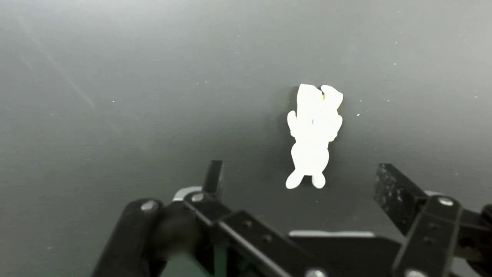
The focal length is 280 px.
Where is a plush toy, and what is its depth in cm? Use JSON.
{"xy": [313, 134], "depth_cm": 25.5}
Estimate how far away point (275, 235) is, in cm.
8.8
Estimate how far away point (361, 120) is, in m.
0.26
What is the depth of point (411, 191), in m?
0.13
